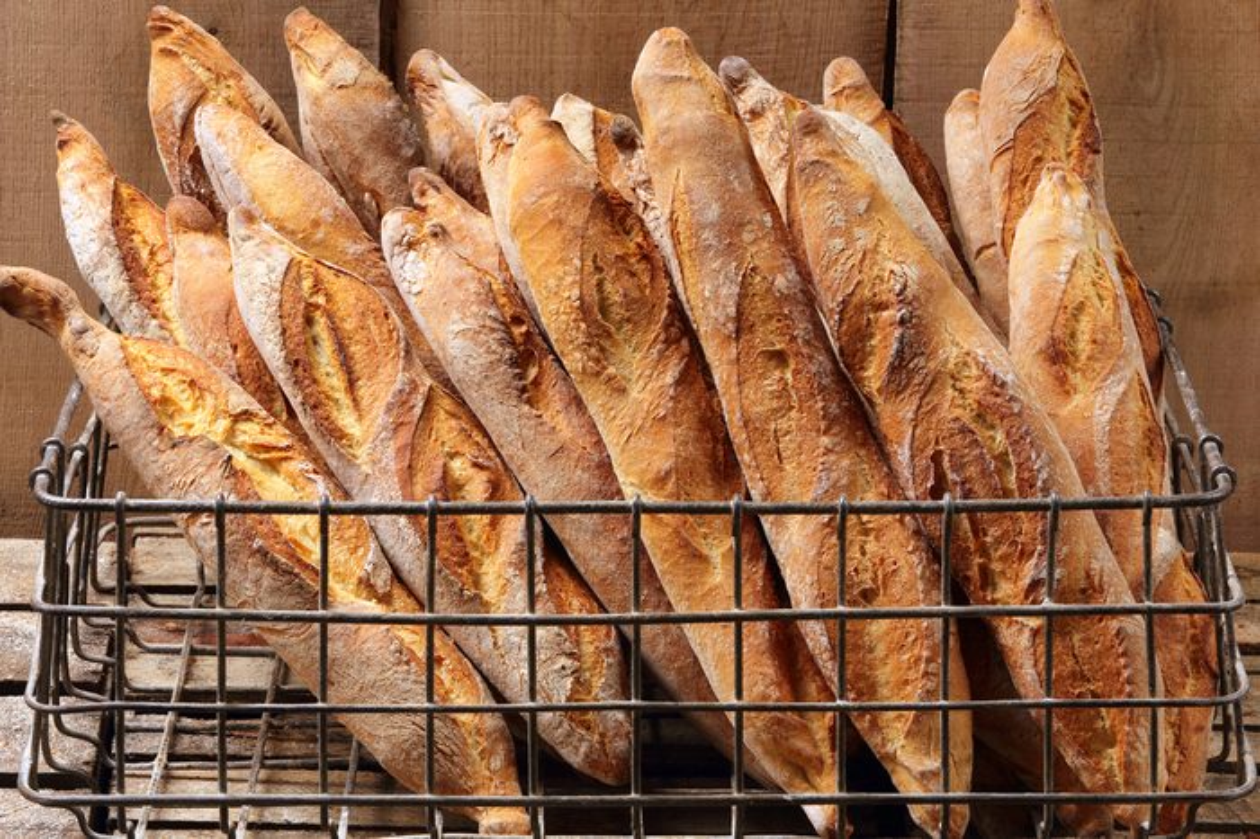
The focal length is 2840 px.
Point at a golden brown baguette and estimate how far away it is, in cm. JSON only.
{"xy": [972, 454], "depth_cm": 138.2}
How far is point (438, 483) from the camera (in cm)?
145.0
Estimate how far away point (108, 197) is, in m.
1.669
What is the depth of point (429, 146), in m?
1.750
